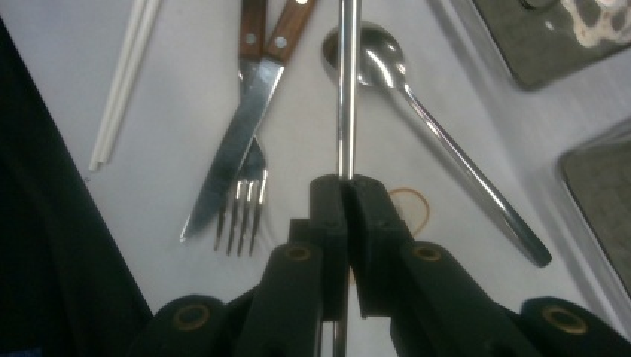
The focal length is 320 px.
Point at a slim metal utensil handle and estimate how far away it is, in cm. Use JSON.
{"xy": [518, 226], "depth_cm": 18.4}
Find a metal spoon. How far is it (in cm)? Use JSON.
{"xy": [380, 63], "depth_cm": 17.7}
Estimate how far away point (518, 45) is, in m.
0.174
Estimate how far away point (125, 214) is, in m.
0.174
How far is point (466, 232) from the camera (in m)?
0.184
